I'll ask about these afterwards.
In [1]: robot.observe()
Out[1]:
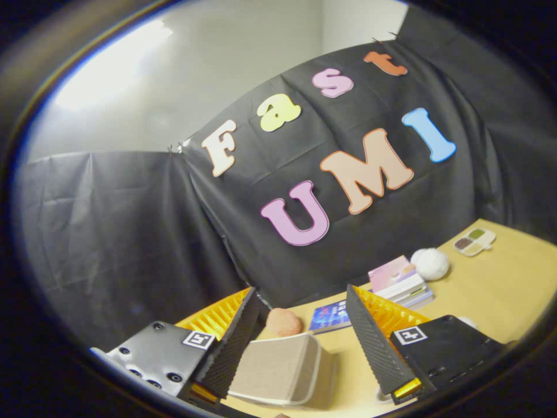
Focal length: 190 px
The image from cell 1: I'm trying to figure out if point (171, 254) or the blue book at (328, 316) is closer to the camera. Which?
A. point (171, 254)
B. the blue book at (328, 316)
B
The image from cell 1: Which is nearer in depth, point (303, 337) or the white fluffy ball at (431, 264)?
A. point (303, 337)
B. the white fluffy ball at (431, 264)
A
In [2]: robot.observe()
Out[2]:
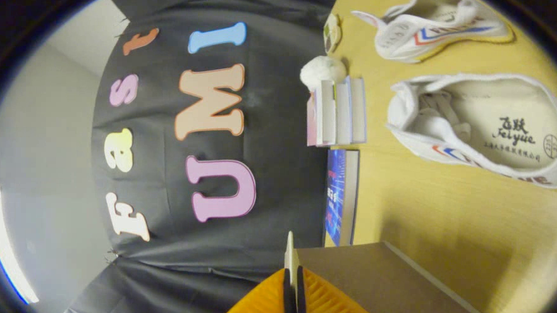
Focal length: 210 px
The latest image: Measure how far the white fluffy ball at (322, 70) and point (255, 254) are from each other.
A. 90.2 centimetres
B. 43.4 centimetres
A
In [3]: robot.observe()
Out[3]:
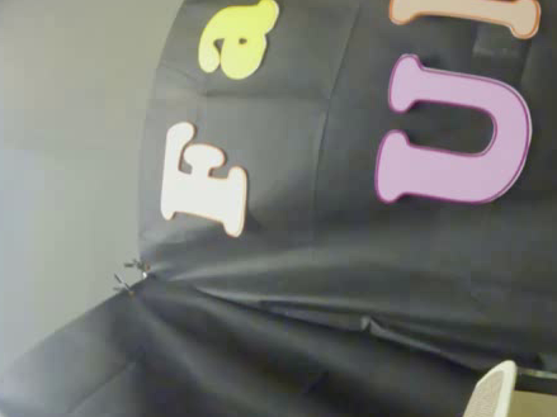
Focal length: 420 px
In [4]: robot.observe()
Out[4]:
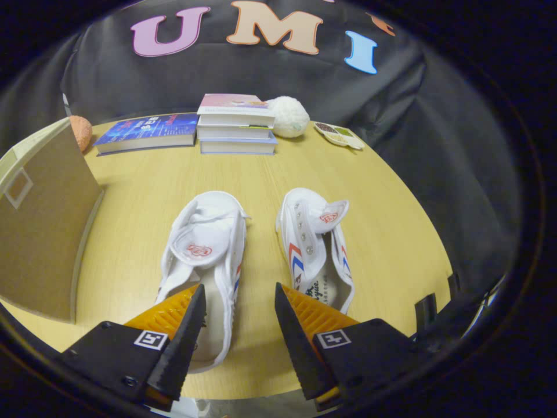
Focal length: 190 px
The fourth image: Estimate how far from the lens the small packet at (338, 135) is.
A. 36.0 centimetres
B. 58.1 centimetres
B
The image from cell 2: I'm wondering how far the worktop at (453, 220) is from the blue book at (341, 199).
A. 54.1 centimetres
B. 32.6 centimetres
B
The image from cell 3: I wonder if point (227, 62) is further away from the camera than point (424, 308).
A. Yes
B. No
A
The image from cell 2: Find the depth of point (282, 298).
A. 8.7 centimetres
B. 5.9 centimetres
A
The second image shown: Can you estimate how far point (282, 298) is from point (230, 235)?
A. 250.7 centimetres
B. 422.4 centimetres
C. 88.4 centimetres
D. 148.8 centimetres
C
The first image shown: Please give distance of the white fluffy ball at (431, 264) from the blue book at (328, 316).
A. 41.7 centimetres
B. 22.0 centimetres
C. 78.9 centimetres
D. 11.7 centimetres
A
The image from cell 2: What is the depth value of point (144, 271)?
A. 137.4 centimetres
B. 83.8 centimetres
B
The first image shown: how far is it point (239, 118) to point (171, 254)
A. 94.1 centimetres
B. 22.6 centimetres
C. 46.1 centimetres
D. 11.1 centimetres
A
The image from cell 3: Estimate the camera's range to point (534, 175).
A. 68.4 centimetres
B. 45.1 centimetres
A
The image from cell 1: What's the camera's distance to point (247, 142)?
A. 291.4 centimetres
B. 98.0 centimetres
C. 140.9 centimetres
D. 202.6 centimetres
B
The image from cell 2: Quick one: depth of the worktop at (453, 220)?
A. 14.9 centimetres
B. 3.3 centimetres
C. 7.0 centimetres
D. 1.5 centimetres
A
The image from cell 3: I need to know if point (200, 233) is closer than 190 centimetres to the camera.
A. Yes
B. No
A
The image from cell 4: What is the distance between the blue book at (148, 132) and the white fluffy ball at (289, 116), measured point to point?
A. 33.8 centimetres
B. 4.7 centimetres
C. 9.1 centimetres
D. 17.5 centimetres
A
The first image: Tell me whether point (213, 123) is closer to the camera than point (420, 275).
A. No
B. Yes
A
